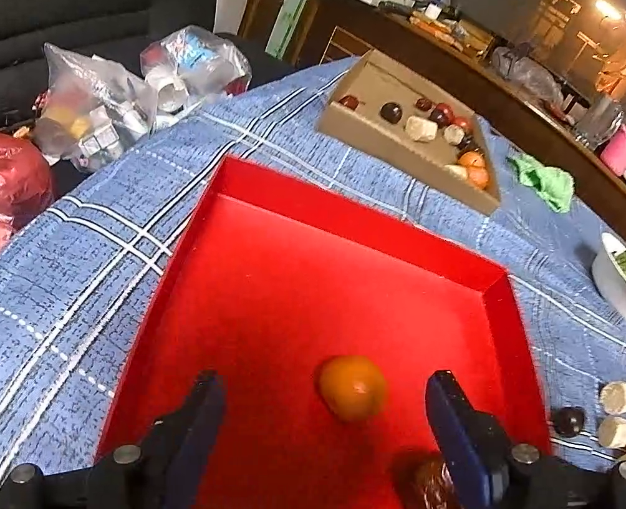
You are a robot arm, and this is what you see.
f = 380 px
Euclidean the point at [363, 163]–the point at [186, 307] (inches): 9
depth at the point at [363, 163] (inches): 14
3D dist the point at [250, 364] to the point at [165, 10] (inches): 43
